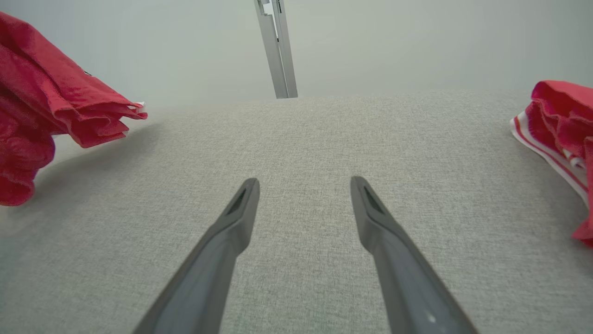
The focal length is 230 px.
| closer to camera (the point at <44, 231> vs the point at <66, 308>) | The point at <66, 308> |
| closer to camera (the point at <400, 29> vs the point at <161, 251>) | The point at <161, 251> |
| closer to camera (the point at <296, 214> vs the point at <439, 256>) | The point at <439, 256> |
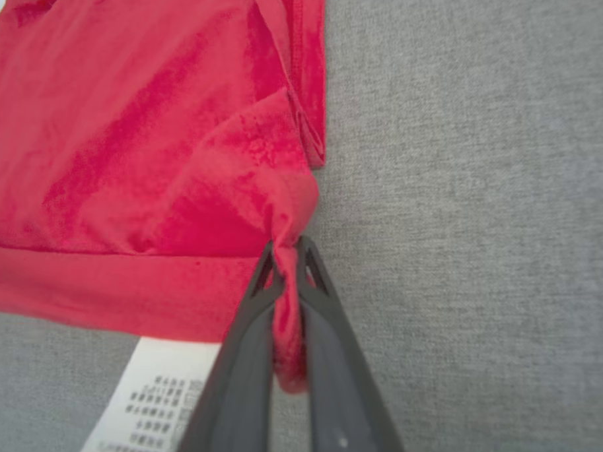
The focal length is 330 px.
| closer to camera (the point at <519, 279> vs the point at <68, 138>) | The point at <519, 279> |
